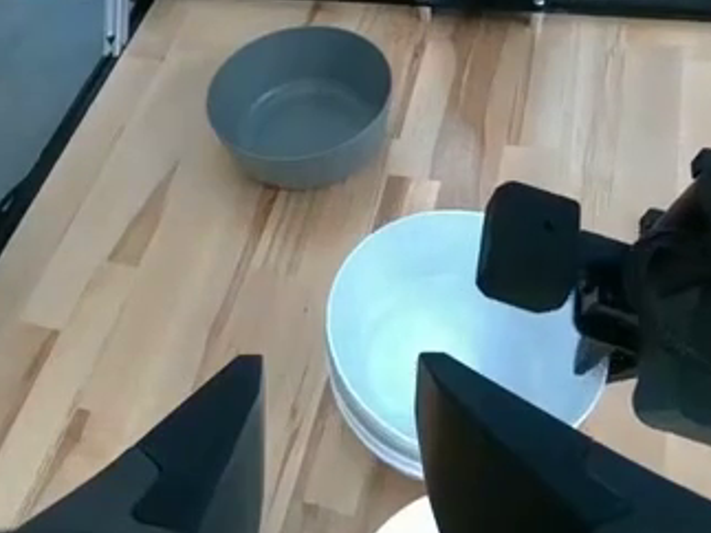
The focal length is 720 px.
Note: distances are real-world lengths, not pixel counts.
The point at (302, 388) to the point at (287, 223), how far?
Approx. 151 mm.

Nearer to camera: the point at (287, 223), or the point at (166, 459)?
The point at (166, 459).

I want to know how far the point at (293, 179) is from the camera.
Approx. 596 mm.

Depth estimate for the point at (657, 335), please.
Approx. 277 mm.

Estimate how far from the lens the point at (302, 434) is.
Approx. 496 mm.

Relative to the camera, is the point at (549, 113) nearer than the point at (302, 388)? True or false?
False.

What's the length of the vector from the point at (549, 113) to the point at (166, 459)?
Approx. 624 mm.

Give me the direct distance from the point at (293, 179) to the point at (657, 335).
Approx. 372 mm.

